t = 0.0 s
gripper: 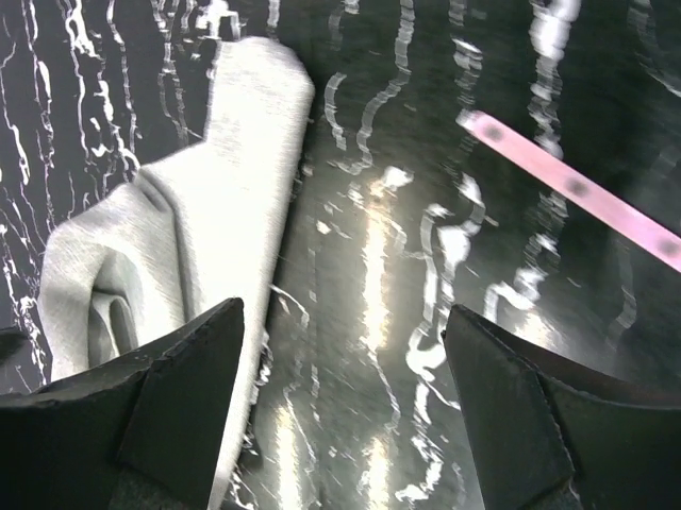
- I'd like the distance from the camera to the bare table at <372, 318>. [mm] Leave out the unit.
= 259
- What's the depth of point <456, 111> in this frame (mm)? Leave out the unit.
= 209
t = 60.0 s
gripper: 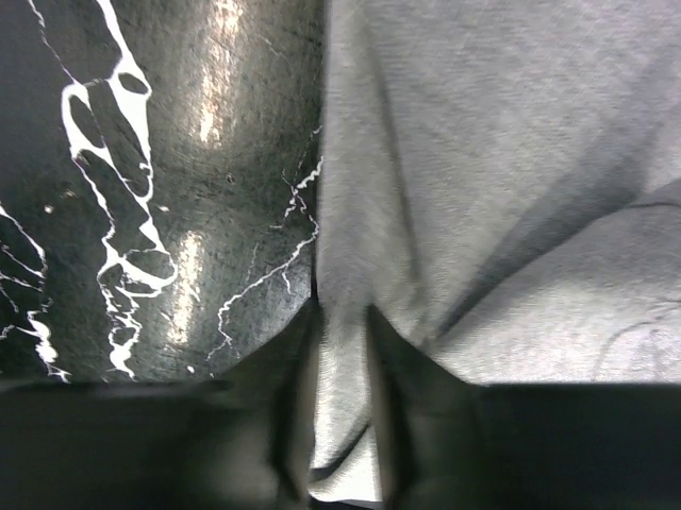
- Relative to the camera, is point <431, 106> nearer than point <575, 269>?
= yes
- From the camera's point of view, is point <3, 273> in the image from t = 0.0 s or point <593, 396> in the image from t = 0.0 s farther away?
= point <3, 273> in the image from t = 0.0 s
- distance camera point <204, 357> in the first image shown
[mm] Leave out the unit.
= 112
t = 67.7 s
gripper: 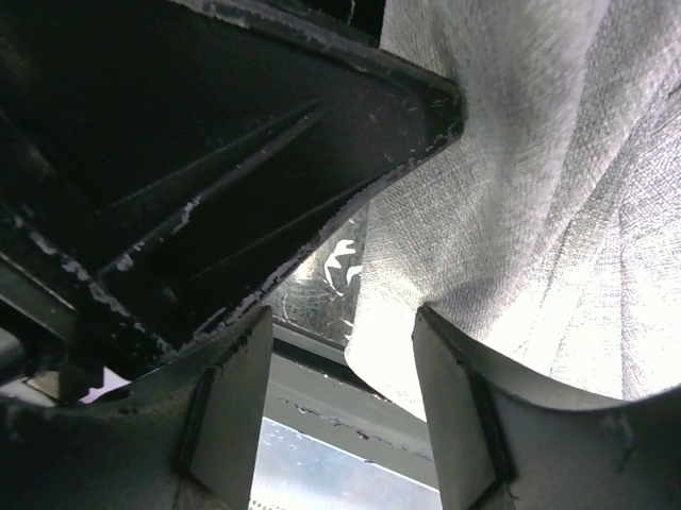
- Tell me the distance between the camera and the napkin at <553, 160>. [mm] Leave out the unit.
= 102
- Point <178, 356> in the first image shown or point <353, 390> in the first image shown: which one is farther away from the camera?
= point <353, 390> in the first image shown
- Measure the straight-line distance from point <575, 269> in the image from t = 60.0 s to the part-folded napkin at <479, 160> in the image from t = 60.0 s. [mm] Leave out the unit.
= 46
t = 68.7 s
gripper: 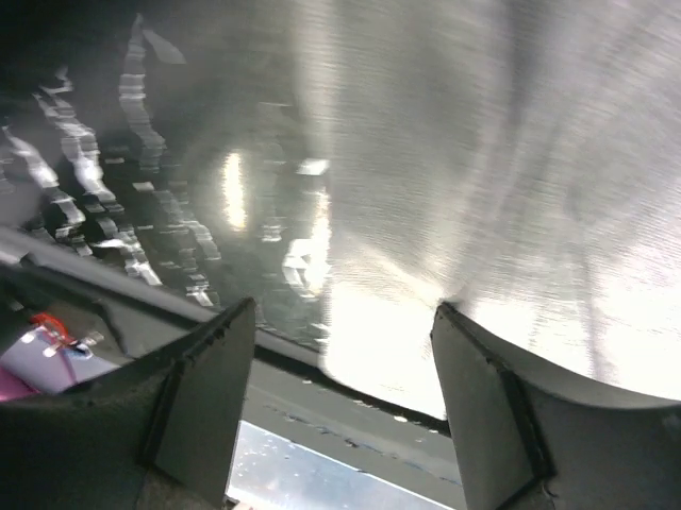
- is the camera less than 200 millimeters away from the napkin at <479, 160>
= yes
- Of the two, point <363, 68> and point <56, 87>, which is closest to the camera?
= point <363, 68>
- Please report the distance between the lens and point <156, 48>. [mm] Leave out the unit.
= 133
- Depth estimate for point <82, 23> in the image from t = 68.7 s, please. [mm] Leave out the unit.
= 136
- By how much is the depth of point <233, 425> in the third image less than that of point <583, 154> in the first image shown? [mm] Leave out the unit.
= 91
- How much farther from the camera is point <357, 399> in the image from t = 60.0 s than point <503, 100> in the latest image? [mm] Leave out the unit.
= 64
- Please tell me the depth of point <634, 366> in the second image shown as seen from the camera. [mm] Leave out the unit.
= 153
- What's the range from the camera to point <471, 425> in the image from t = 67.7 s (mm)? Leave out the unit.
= 81
